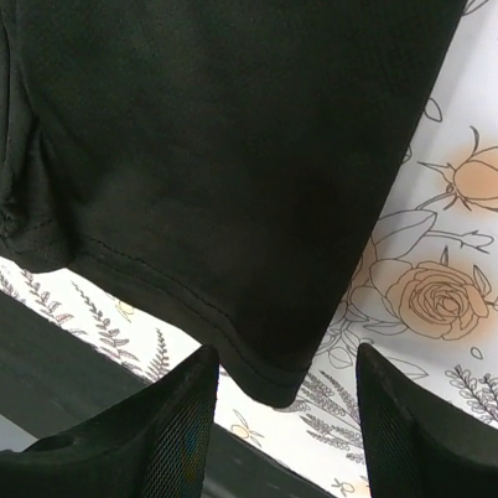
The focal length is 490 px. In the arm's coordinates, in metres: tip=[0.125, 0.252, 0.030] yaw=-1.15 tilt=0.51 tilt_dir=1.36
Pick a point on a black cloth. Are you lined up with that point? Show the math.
Black cloth: pixel (192, 148)
Where the gripper would land: (296, 337)
Error right in the picture ≈ -0.034 m
Error up in the picture ≈ 0.056 m
Picture right, in the arm's axes = (cos(yaw), sin(yaw)) = (cos(-1.15), sin(-1.15)) = (0.408, -0.913)
Picture up, in the arm's axes = (-sin(yaw), cos(yaw)) = (0.913, 0.408)
Move = error right * picture right + error up * picture up = -0.034 * (0.408, -0.913) + 0.056 * (0.913, 0.408) = (0.037, 0.054) m
Target = tip + move = (0.125, 0.252) + (0.037, 0.054) = (0.162, 0.306) m
Distance to move = sqrt(0.037^2 + 0.054^2) = 0.065 m
Lined up (within 0.02 m)? 0.065 >= 0.02, so no
